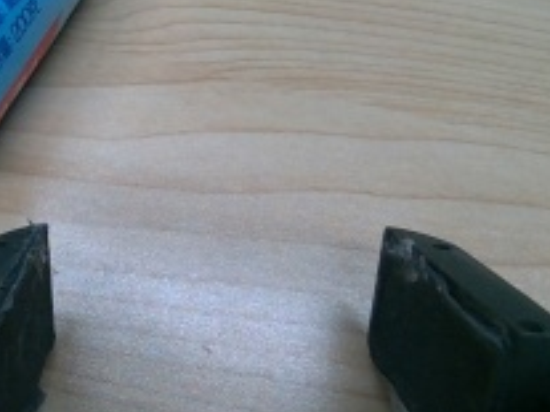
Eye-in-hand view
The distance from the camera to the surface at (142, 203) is 12.0 cm.
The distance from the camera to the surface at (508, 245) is 13.0 cm.
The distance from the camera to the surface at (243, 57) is 14.8 cm.
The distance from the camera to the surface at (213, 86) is 14.1 cm.
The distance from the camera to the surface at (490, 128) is 14.7 cm.
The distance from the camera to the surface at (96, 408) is 9.6 cm.
